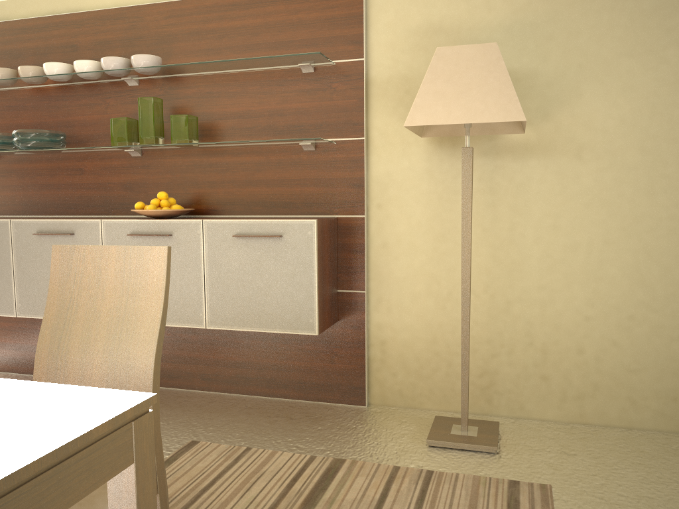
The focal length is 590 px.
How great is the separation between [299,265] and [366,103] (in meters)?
0.94

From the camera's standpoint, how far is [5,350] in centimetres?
390

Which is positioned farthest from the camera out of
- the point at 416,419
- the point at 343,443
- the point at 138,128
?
the point at 138,128

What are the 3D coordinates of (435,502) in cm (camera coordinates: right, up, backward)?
(36, -92, -219)

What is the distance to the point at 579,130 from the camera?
2.81 m

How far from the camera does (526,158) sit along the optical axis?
2893mm

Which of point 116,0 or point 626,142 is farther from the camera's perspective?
point 116,0

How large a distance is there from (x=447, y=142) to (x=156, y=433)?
6.84 ft

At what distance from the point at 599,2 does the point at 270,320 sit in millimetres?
2173

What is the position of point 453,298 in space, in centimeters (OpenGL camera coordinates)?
(60, -23, -306)

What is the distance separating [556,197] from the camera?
287 cm

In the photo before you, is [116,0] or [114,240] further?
[116,0]

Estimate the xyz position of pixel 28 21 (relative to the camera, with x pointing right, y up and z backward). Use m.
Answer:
(-1.90, 1.43, -3.60)

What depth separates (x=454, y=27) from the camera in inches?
115

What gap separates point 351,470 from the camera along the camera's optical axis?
2455 mm

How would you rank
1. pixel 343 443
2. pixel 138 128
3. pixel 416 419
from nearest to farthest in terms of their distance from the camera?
1. pixel 343 443
2. pixel 416 419
3. pixel 138 128

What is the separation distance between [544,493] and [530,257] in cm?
114

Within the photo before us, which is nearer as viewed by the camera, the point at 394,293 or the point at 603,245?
the point at 603,245

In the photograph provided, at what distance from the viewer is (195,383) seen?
11.5ft

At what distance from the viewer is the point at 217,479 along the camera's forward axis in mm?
2392

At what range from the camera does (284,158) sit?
3.21 m

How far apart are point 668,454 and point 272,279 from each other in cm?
196

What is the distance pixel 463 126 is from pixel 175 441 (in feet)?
6.73
